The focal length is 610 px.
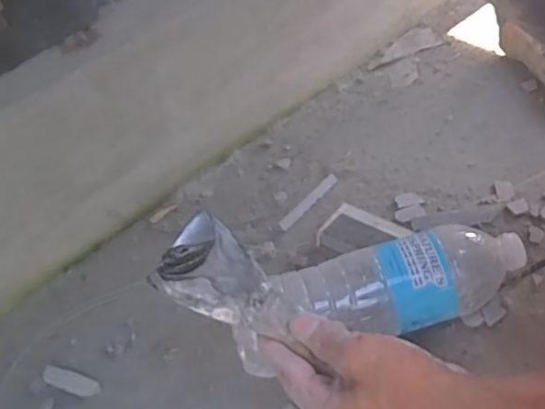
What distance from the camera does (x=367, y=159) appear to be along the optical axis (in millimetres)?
713

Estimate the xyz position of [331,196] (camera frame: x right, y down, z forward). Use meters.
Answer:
(0.065, -0.009, 0.671)

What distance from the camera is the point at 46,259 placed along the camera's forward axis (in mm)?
625

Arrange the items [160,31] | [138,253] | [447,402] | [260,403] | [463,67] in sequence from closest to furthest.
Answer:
1. [447,402]
2. [260,403]
3. [160,31]
4. [138,253]
5. [463,67]

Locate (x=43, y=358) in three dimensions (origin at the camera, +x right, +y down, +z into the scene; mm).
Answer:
(-203, 137, 573)

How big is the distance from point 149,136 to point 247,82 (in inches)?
5.47

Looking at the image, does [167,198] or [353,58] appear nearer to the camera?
[167,198]

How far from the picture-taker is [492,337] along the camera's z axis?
51.1cm

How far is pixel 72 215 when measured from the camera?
0.62m

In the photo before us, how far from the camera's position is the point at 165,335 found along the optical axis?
0.57m

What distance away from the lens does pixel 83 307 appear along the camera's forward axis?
60.9 centimetres

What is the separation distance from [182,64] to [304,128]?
8.00 inches

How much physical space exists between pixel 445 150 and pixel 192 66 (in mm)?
303

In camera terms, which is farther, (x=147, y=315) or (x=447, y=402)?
(x=147, y=315)

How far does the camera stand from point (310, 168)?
71.8cm

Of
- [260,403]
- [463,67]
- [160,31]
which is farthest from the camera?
[463,67]

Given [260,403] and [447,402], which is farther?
[260,403]

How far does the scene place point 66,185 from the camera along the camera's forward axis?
0.60 m

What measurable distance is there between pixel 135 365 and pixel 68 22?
33.2 cm

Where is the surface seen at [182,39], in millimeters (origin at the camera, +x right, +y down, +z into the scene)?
(-87, -162, 608)

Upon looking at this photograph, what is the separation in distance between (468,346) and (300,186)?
267mm

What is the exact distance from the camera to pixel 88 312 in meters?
0.60

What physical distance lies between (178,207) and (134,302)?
0.427 feet
